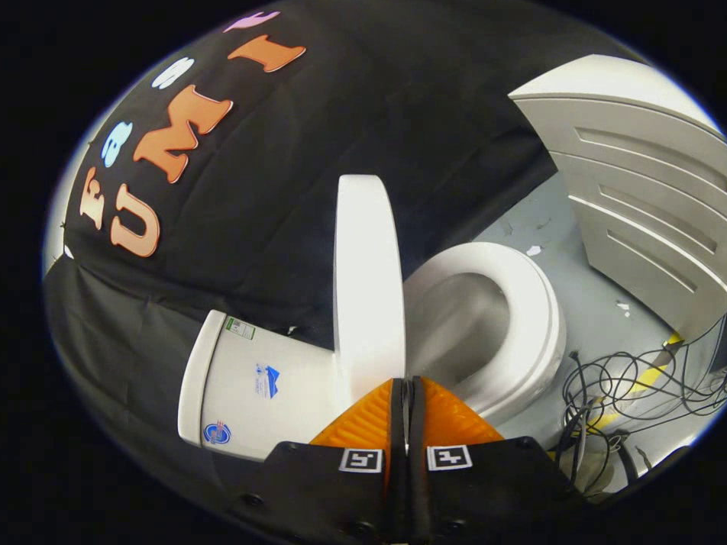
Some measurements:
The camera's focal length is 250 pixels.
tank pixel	x=246, y=378
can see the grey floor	Yes
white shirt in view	No
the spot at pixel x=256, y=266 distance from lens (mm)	1012
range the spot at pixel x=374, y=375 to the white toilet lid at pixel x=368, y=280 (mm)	63
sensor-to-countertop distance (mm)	Can't see any countertop
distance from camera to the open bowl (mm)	514
